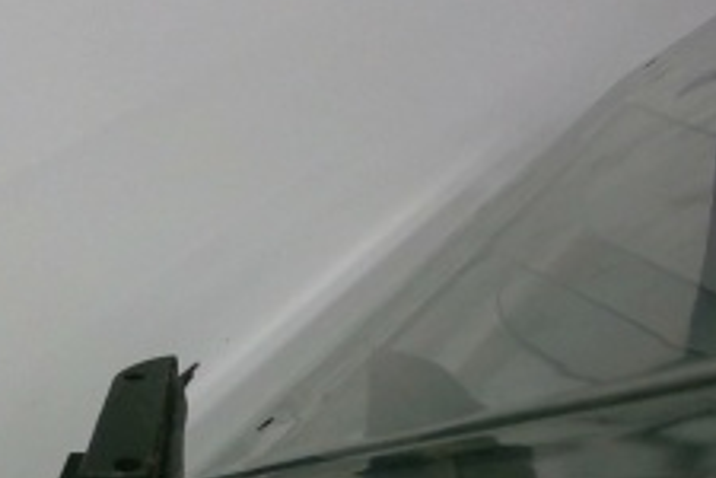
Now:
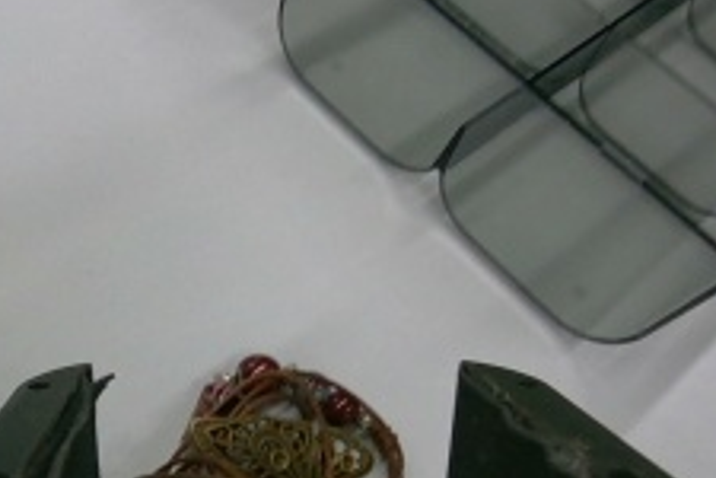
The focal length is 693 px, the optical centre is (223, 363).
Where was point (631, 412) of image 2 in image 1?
out of view
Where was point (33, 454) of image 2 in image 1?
on the gripper
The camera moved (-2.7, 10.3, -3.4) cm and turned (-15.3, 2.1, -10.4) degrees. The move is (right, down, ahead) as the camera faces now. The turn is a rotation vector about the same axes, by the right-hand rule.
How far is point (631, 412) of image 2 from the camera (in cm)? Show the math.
Match in image 1: out of view, so can't triangulate
Estimated depth: about 16.6 cm
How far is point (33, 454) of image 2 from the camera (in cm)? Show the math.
Match in image 1: it moves with the camera, so can't triangulate
Estimated depth: about 7.4 cm
